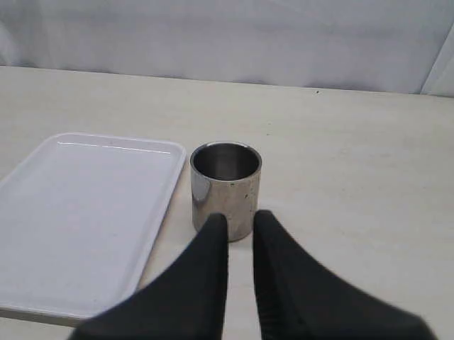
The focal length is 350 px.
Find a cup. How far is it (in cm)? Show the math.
Location: (225, 185)
Opposite edges: (191, 191), (258, 191)
Apparent size = 258 − 191 = 67 px
Physical size ≈ 6.5 cm
Depth = focal length × physical size ÷ apparent size = 350 × 6.5 ÷ 67 = 34.0 cm
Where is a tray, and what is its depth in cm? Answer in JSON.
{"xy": [78, 212], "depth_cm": 37.5}
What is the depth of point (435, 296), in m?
0.32
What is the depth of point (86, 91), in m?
0.61
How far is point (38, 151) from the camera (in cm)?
45.5
